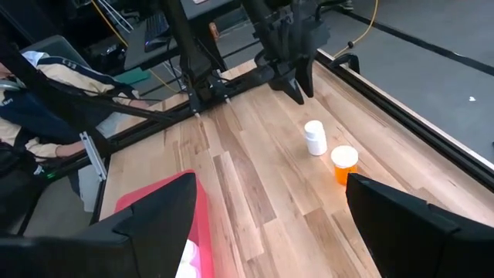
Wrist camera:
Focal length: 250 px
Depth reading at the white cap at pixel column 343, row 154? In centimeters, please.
I'd say 43.9 centimeters.
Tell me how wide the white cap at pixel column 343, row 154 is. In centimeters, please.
Something like 4.4 centimeters.
